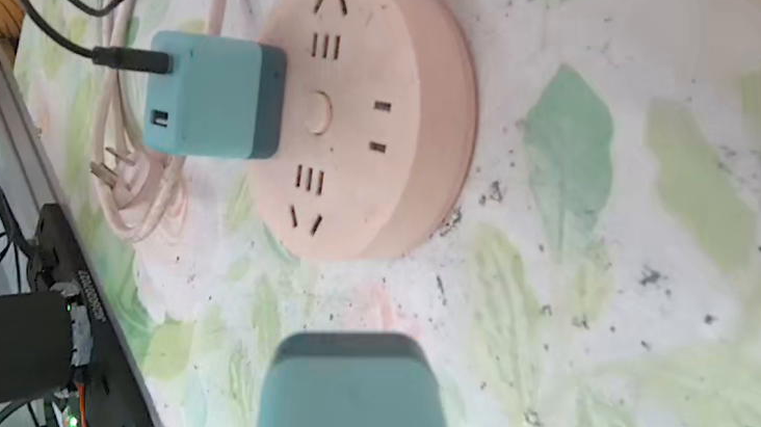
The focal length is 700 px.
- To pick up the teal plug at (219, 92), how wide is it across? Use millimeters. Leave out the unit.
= 49
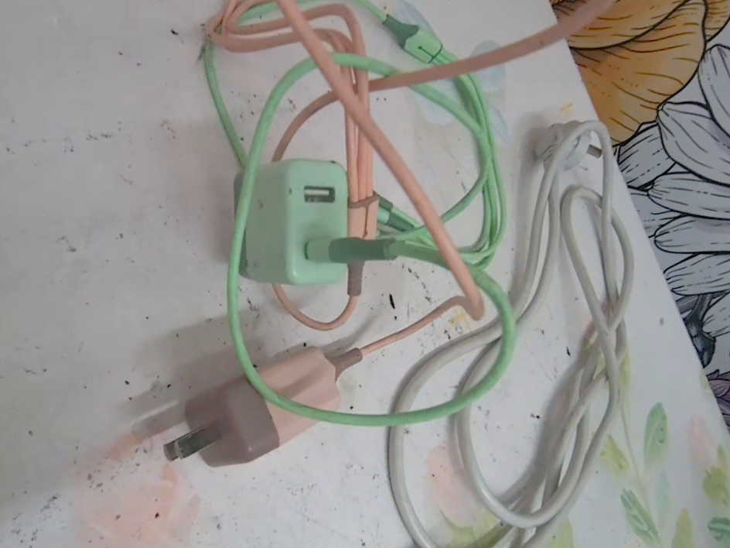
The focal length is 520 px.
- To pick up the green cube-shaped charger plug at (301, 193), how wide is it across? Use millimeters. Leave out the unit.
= 39
